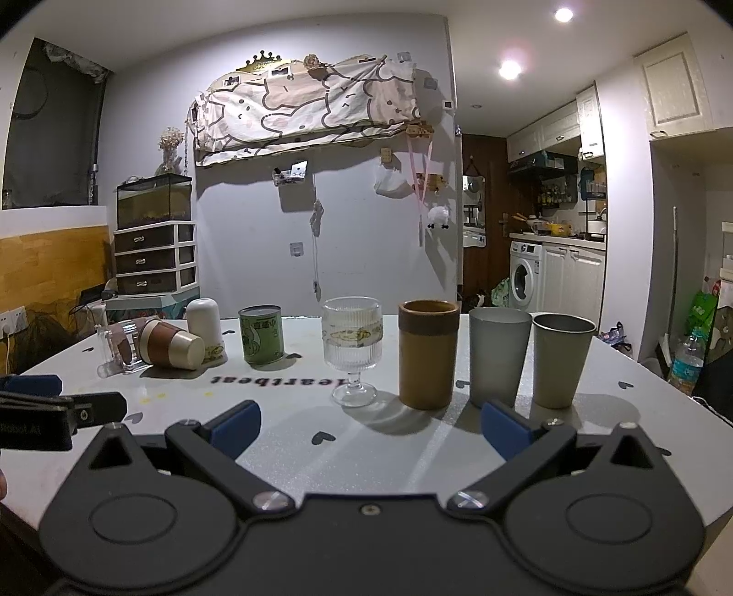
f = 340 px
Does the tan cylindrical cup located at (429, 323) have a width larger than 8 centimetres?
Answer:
no
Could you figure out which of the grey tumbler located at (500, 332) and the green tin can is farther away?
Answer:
the green tin can
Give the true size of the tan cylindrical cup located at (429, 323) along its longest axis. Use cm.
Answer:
about 12.9 centimetres
